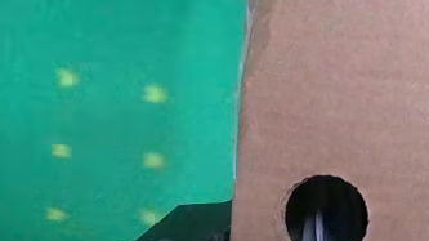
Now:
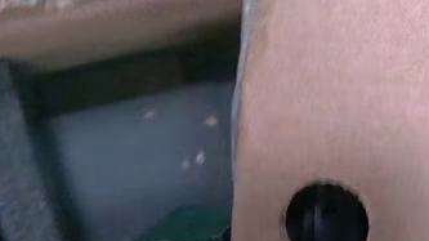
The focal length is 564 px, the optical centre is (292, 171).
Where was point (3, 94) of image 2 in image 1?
out of view
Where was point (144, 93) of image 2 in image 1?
out of view
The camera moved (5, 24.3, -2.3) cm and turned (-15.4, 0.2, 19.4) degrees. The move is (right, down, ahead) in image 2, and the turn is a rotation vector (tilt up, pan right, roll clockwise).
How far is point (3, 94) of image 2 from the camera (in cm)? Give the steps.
Same point in image 1: out of view, so can't triangulate
Estimated depth ~ 42.7 cm
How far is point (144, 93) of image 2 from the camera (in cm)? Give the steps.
Same point in image 1: out of view, so can't triangulate
Estimated depth ~ 54.2 cm
